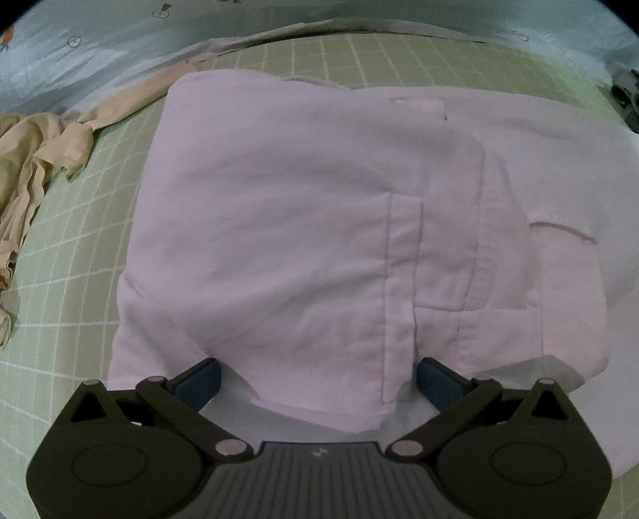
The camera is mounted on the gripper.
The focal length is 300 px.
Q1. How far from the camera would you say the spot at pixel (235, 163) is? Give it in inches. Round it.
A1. 5

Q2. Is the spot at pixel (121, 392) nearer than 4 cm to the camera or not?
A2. no

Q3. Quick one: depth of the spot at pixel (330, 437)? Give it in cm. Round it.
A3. 13

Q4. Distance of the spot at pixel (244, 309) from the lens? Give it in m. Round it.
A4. 0.12

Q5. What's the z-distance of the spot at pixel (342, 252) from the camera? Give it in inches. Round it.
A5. 5

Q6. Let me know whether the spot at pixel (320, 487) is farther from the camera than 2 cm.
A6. yes

